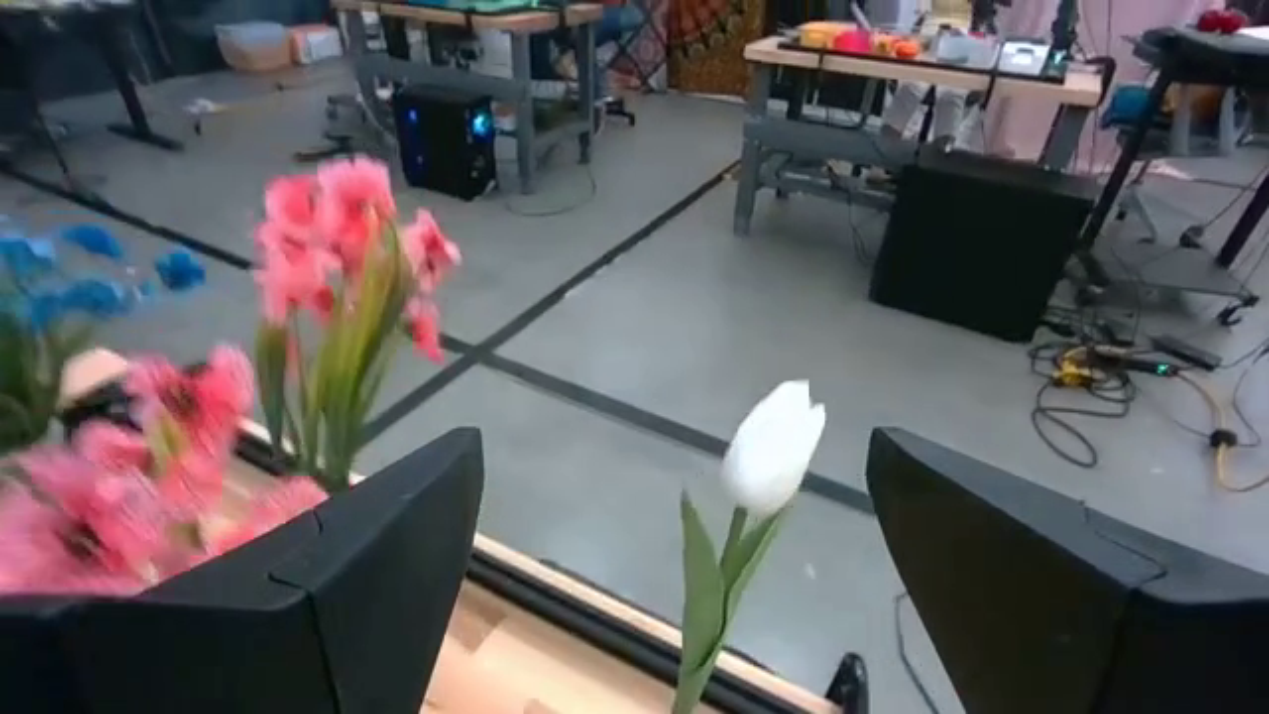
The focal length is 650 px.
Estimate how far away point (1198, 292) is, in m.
2.542
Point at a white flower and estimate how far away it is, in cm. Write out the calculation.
Pixel: (782, 427)
Opposite edges: (740, 429), (808, 462)
Size in pixels = √((808 − 740)² + (462 − 429)²) = 76 px
Actual size ≈ 2.4 cm
Distance = focal length × actual size ÷ size in pixels = 650 × 2.4 ÷ 76 = 20.5 cm
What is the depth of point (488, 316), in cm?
243.6
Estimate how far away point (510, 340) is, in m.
2.321
